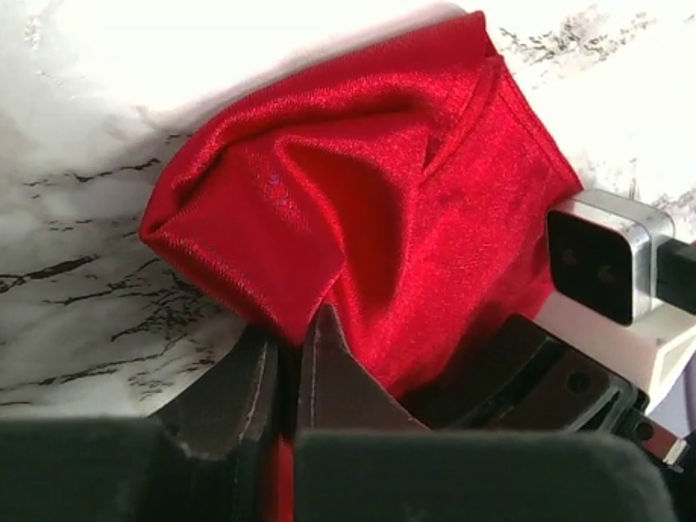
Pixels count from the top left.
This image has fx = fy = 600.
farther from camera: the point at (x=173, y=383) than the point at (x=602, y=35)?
Nope.
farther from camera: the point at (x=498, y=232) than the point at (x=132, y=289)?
Yep.
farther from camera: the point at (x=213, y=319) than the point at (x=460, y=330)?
Nope.
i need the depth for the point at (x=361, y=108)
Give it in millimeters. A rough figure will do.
142mm.
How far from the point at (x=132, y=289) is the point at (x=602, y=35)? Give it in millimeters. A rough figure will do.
193mm.
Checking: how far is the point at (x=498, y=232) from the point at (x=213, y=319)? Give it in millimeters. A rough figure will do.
114mm.
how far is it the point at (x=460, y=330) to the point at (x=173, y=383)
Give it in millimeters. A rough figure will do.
116mm.
